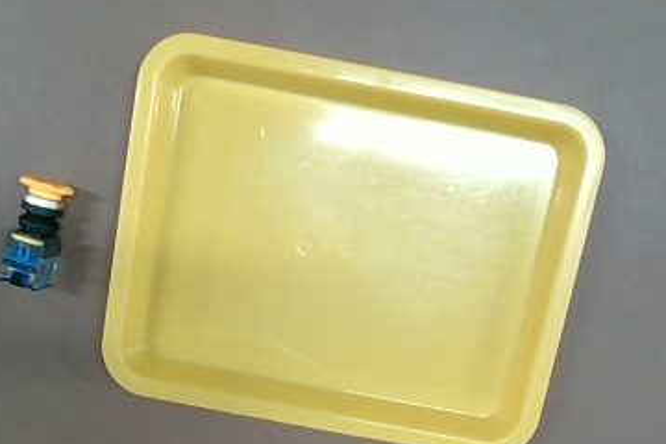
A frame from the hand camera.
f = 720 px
- Could a parallel gripper set to 7.7 inches close around the mustard yellow plastic tray at pixel (359,245)? Yes or no?
= no
- How far does the camera sit from the mustard yellow plastic tray at pixel (359,245)? [inches] Roughly is fine. Number only.
= 21
